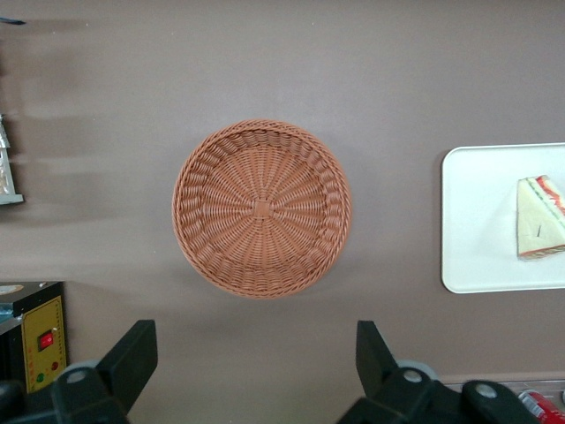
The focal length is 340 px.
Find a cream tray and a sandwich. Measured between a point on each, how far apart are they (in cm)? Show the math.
Cream tray: pixel (482, 221), depth ≈ 61.9 cm
Sandwich: pixel (540, 217), depth ≈ 57.0 cm
Offset across the image ≈ 7.0 cm
Depth offset = 61.9 - 57.0 = 4.9 cm
Distance = √(offset across the image² + depth offset²) = √(7.0² + 4.9²) = 8.5 cm
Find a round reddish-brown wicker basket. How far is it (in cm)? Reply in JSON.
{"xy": [262, 208], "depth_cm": 60.2}
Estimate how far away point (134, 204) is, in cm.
60.8
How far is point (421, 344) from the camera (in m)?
0.641
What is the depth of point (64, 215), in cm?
60.8
